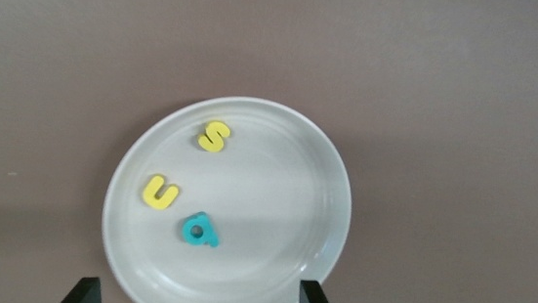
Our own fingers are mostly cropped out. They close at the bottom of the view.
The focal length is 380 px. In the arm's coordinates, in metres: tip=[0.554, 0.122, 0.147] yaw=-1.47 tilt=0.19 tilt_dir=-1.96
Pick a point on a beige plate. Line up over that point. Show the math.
Beige plate: pixel (323, 240)
Spot straight below the gripper: (181, 192)
Error right in the image ≈ 0.121 m
Error up in the image ≈ -0.050 m
Image right, in the arm's axes = (cos(yaw), sin(yaw)) = (cos(-1.47), sin(-1.47)) = (0.101, -0.995)
Image up, in the arm's axes = (-sin(yaw), cos(yaw)) = (0.995, 0.101)
Move = error right × image right + error up × image up = 0.121 × (0.101, -0.995) + (-0.050) × (0.995, 0.101) = (-0.038, -0.125) m
Goal = tip + move = (0.554, 0.122) + (-0.038, -0.125) = (0.516, -0.003) m
Distance to move = √((-0.038)² + (-0.125)²) = 0.131 m
Lined up already (within 0.02 m)? 0.131 ≥ 0.02, so no
